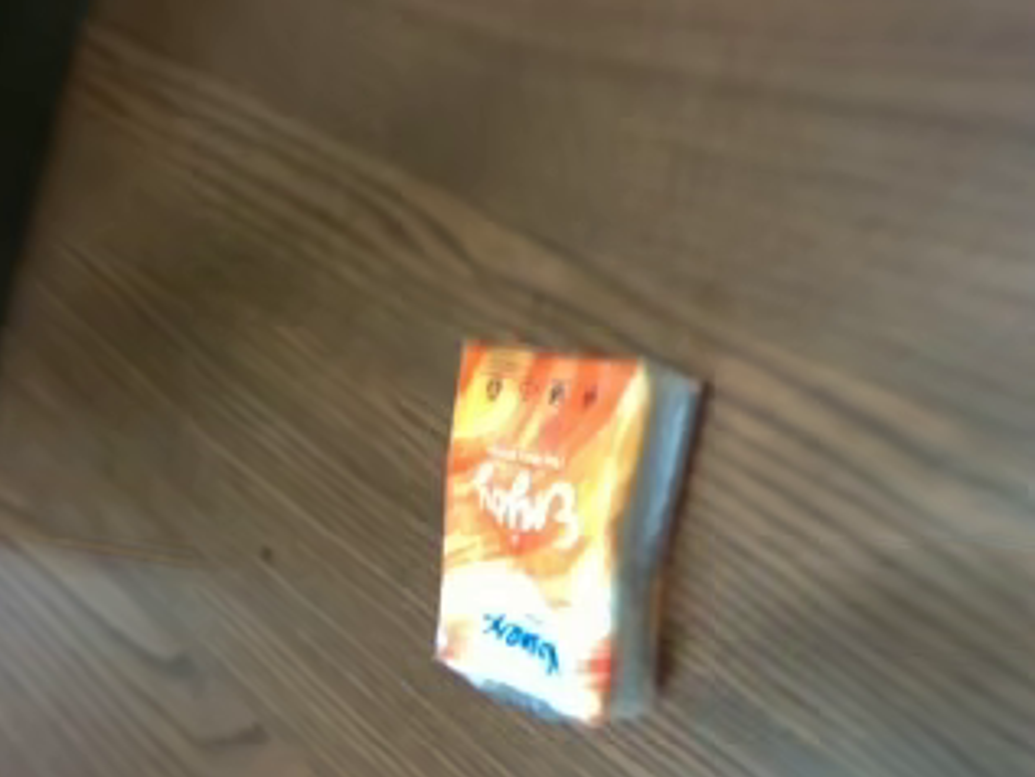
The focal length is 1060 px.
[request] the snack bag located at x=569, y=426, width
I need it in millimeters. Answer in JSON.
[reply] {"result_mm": 50}
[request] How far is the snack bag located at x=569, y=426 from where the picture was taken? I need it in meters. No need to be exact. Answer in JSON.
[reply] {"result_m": 0.22}
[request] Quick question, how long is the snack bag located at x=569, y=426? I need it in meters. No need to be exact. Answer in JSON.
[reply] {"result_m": 0.07}
